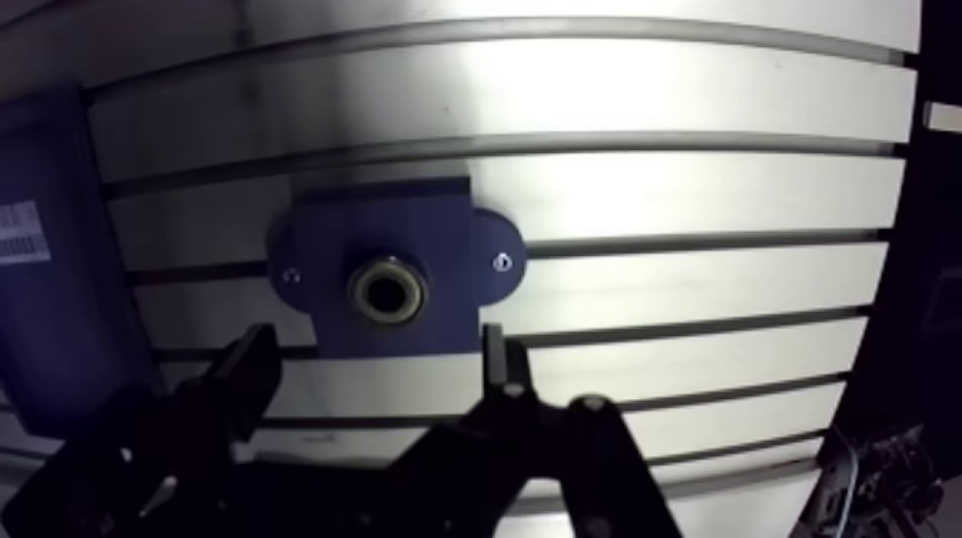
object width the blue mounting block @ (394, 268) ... 8 cm.
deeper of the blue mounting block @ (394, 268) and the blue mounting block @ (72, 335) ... The blue mounting block @ (72, 335).
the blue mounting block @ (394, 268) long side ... 12 cm.
